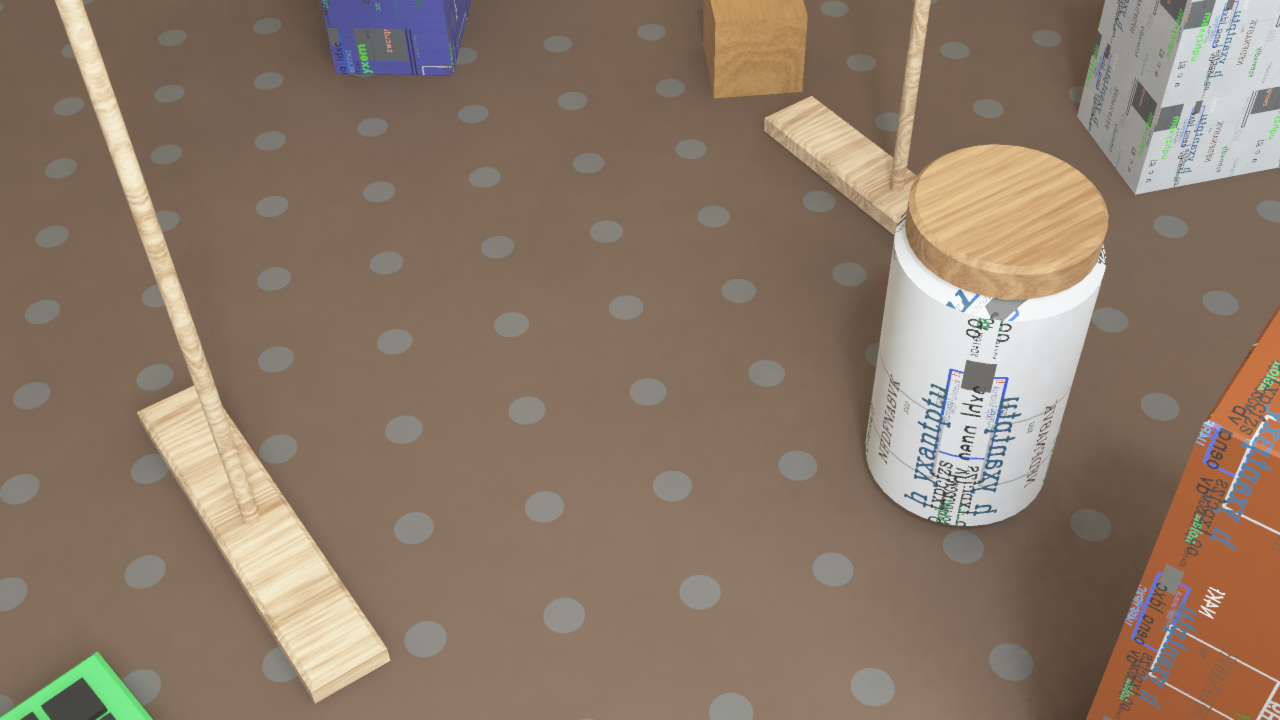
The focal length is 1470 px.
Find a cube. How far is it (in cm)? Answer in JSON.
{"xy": [754, 46], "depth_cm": 73.5}
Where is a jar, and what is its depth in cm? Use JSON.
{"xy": [983, 331], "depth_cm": 48.5}
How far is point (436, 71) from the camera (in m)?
0.772
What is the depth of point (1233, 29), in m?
0.636
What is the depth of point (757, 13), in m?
0.727
